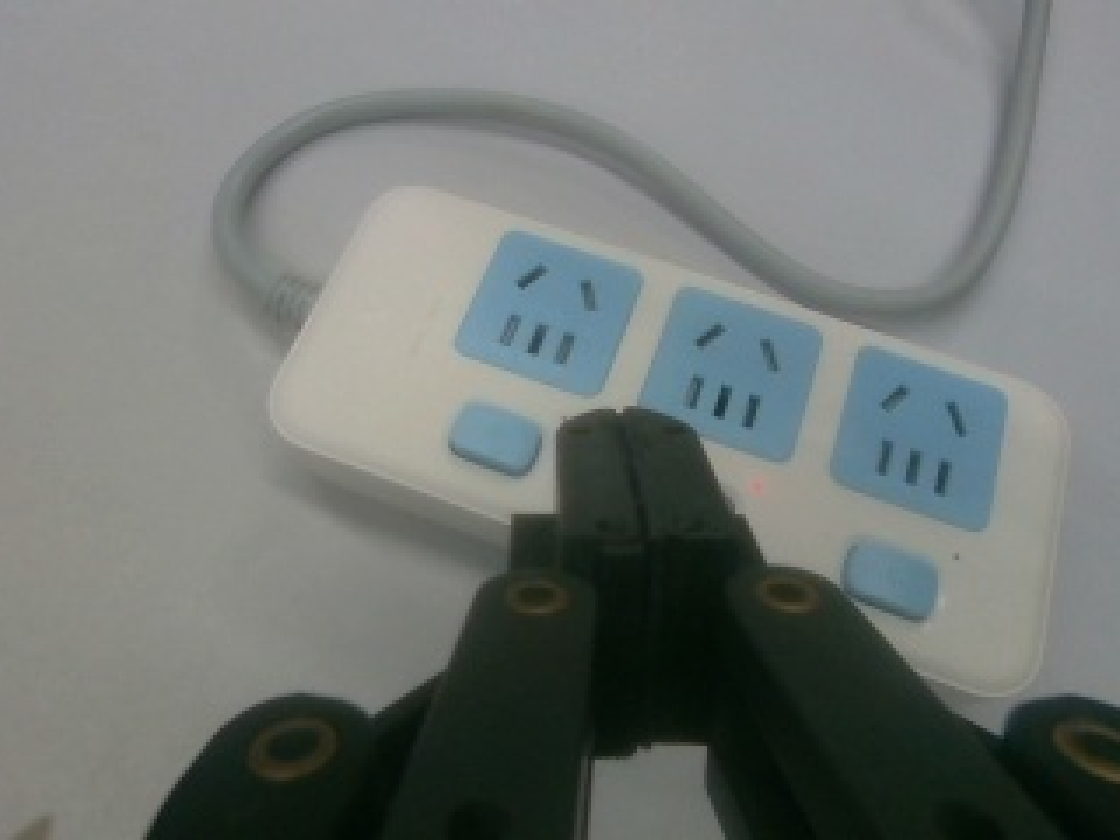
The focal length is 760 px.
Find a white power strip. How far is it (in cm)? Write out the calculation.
Position in the image: (495, 323)
Edge pixels: (312, 315), (1055, 554)
Apparent span = √((1055 - 312)² + (554 - 315)²) = 780 px
True span ≈ 16.3 cm
Distance = focal length × true span / apparent span = 760 × 16.3 / 780 = 15.9 cm
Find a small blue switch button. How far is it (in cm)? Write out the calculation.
Position in the image: (495, 435)
Edge pixels: (457, 426), (537, 452)
Apparent span = √((537 - 457)² + (452 - 426)²) = 84 px
True span ≈ 1.7 cm
Distance = focal length × true span / apparent span = 760 × 1.7 / 84 = 15.4 cm
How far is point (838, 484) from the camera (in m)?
0.156
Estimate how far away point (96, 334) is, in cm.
19.5
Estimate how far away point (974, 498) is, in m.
0.156
